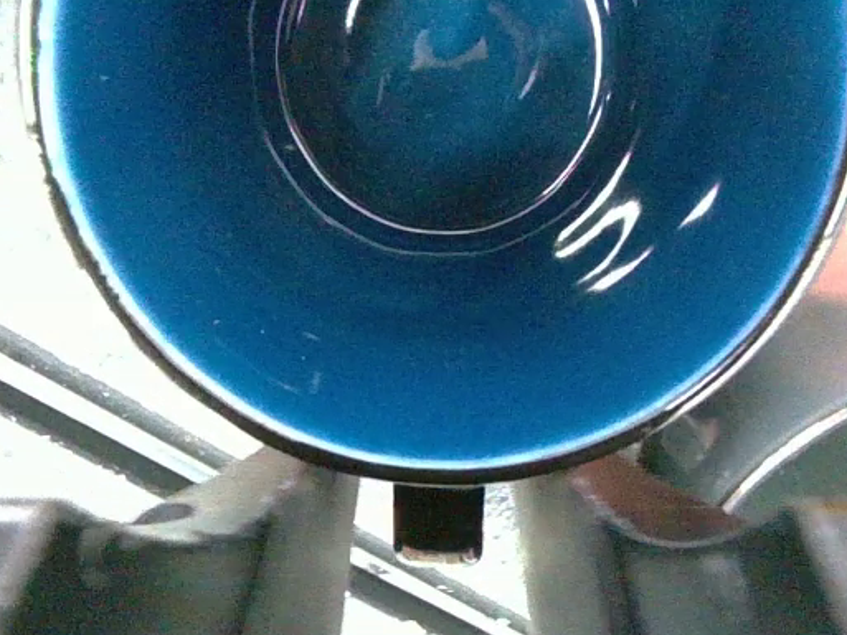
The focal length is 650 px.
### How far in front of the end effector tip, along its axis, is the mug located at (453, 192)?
~3.6 centimeters

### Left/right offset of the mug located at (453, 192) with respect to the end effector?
Right by 0.4 centimeters

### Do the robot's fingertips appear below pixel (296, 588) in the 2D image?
No

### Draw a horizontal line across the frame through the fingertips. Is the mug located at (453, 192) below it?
No

